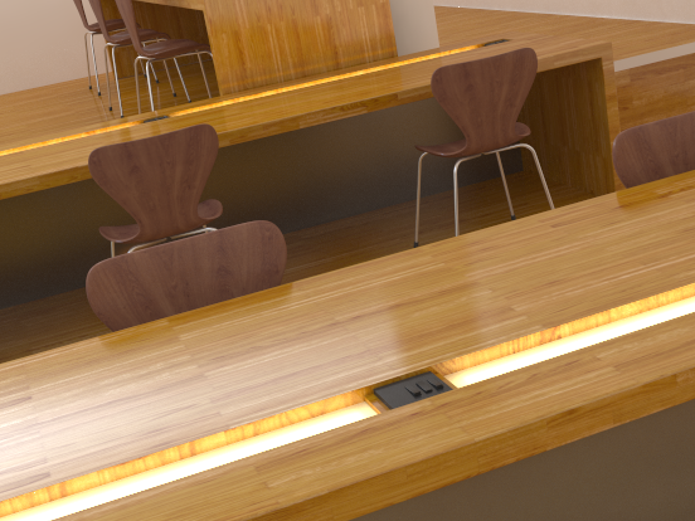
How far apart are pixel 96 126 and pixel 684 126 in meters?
2.43

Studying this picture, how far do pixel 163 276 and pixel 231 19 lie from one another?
94.7 inches

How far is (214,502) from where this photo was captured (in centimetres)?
134

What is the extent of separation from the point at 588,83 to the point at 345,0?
1.04 metres

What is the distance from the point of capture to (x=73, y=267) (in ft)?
14.1

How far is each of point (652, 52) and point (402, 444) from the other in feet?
13.1

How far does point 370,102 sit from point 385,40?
34.5 inches

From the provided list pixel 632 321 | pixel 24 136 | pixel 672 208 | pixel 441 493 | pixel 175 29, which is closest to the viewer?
pixel 441 493

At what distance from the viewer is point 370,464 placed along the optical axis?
137 cm

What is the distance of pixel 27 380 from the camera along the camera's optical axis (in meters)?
1.82

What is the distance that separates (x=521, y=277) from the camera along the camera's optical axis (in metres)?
1.89

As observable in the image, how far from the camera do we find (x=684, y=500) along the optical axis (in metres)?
1.54

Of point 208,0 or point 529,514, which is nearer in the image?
point 529,514

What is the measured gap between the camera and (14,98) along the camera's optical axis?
23.8ft

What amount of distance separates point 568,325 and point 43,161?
7.95ft

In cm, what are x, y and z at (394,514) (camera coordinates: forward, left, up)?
(138, -6, -31)

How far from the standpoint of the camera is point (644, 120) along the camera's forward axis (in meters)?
5.07

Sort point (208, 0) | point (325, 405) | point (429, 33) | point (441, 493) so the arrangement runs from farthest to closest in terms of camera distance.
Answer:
point (429, 33) → point (208, 0) → point (325, 405) → point (441, 493)

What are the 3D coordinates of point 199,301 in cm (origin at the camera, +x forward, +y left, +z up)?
(216, 29, -8)

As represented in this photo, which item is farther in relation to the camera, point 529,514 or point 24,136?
point 24,136

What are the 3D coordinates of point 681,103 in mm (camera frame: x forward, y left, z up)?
(5119, -1541, 723)

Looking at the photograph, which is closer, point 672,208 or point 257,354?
point 257,354

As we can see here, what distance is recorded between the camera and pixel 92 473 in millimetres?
1473
